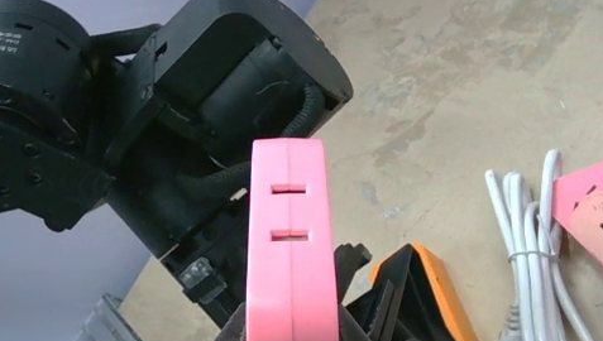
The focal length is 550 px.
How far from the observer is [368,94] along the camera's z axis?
59.3 centimetres

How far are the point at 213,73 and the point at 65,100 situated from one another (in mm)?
54

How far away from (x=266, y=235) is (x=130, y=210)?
0.484ft

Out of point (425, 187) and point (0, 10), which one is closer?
point (0, 10)

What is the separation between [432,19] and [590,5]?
16.2cm

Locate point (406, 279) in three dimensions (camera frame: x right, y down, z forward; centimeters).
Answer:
(5.0, 5.2, 25.9)

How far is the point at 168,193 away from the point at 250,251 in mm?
137

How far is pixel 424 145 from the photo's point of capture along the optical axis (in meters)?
0.50

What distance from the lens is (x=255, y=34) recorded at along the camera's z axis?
20.3cm

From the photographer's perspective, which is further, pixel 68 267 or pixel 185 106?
pixel 68 267

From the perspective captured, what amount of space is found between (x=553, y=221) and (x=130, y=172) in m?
0.27

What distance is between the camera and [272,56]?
20.4 centimetres

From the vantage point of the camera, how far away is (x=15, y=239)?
64.1 cm

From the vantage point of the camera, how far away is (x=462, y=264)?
410 mm

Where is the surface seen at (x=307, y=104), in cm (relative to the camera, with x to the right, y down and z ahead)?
(0.2, -2.4, 21.0)

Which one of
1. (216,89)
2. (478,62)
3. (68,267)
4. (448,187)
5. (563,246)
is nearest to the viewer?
(216,89)

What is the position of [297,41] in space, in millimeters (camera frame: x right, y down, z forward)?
(-1, -48, 212)

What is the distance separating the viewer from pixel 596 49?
17.22 inches

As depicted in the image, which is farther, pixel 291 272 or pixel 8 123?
pixel 8 123

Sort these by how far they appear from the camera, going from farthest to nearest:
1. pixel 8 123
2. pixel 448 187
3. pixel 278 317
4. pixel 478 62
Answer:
1. pixel 478 62
2. pixel 448 187
3. pixel 8 123
4. pixel 278 317

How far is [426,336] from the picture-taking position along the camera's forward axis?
265 millimetres

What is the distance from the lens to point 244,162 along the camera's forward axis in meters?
0.23
